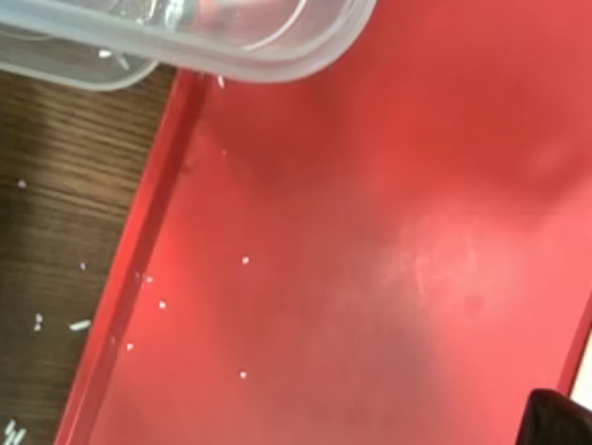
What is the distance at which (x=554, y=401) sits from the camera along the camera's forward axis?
0.09 metres

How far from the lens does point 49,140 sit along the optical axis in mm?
188

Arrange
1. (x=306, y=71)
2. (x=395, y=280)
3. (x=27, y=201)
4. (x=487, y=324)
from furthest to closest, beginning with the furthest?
(x=487, y=324) > (x=395, y=280) > (x=27, y=201) > (x=306, y=71)

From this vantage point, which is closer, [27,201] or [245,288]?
[27,201]

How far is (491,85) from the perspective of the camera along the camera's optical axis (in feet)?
0.83

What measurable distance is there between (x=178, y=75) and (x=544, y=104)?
0.15 m

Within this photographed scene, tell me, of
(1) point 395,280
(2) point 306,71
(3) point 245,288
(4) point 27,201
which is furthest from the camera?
(1) point 395,280

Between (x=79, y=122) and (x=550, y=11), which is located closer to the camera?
(x=79, y=122)

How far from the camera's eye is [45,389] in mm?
204

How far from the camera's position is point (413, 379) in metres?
0.27

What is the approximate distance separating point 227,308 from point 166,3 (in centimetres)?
10.2

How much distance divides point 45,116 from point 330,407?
0.15 m

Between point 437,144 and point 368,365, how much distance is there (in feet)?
0.28

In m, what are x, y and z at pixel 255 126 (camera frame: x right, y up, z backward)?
(-0.014, 0.032, -0.215)

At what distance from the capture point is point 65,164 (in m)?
0.19

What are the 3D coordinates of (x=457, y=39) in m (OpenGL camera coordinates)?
(0.057, 0.066, -0.243)

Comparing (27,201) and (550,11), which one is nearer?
(27,201)

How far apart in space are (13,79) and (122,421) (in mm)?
116

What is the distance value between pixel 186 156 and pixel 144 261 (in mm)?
36

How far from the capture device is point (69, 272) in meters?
0.20

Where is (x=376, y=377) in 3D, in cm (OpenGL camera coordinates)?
(3.0, -5.9, -26.0)

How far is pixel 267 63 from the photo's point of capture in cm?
10.3

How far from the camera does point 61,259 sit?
197mm
